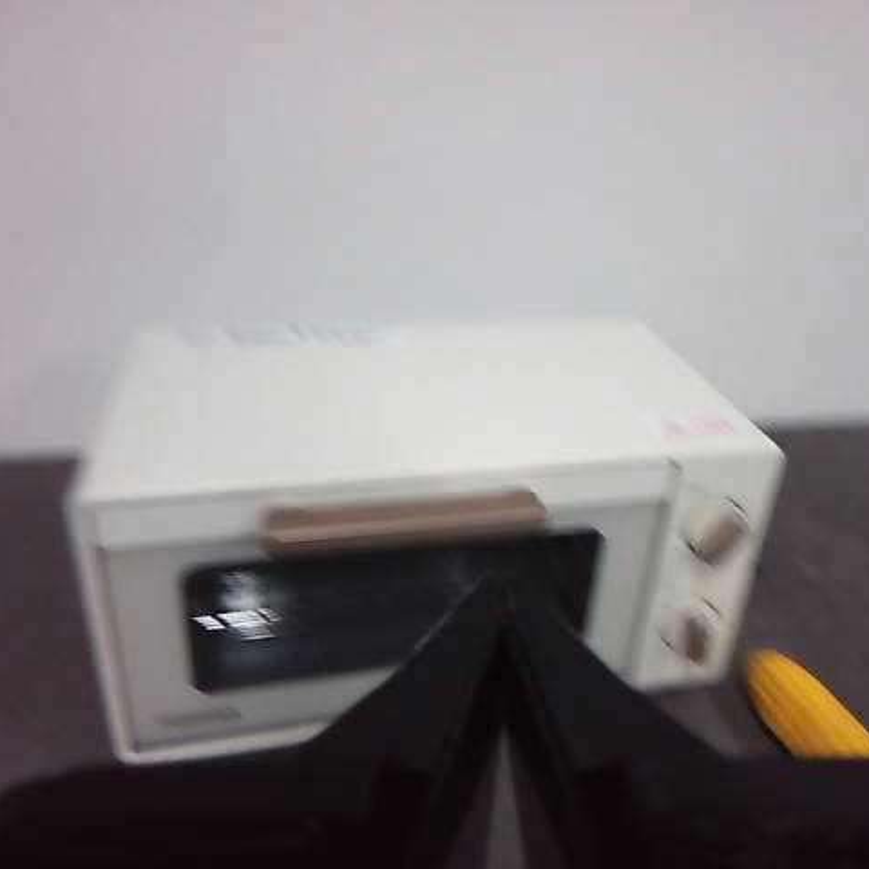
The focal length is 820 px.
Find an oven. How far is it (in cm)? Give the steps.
Location: (397, 471)
Opposite edges: (76, 561), (784, 458)
Apparent size = √((784 − 76)² + (561 − 458)²) = 715 px
Real size ≈ 36.0 cm
Distance from the camera = focal length × real size / apparent size = 820 × 36.0 / 715 = 41.3 cm
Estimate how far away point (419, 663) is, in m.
0.099
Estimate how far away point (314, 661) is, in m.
0.450
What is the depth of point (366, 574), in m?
0.428
